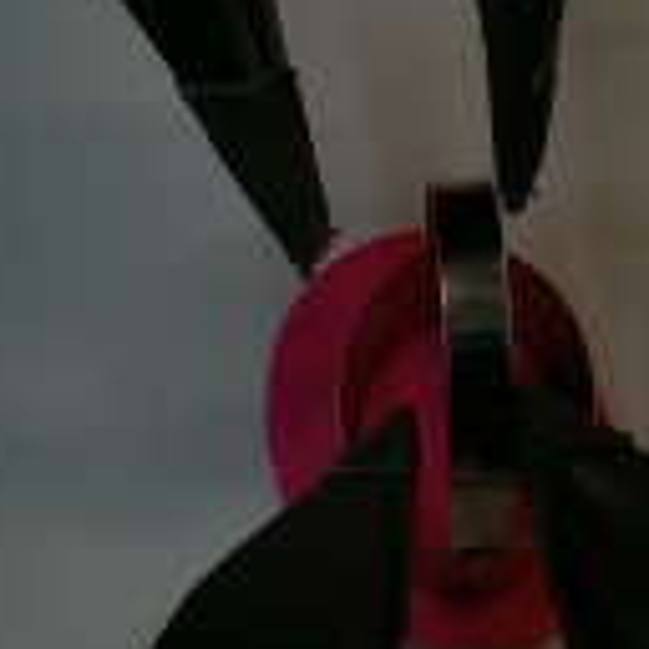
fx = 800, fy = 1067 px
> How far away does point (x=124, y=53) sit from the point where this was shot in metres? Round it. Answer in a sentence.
In this image, the depth of point (x=124, y=53) is roughly 0.26 m.
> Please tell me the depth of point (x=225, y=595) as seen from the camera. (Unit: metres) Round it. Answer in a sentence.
Seen from the camera, point (x=225, y=595) lies at a depth of 0.09 m.
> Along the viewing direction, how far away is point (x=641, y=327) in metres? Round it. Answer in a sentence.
As far as I can tell, point (x=641, y=327) is 0.20 m from the camera.
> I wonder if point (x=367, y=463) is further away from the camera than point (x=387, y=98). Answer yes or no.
No.
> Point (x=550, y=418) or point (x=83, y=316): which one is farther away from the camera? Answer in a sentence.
Of point (x=550, y=418) and point (x=83, y=316), the one farther from the camera is point (x=83, y=316).
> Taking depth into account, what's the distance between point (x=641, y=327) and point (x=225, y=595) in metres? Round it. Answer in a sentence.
The 3D distance between point (x=641, y=327) and point (x=225, y=595) comes to 0.15 m.
